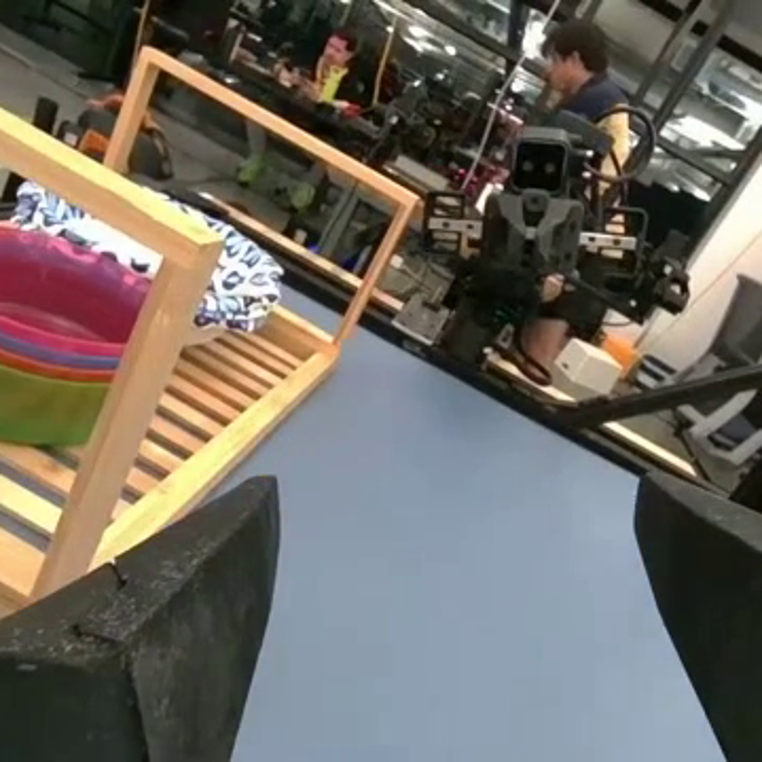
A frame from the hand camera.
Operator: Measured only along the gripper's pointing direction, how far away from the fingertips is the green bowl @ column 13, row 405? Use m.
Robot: 0.216
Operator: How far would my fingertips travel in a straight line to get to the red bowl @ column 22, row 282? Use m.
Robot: 0.379
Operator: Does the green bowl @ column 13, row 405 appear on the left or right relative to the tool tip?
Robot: left
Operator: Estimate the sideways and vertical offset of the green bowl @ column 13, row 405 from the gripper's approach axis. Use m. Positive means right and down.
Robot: [-0.201, 0.068]
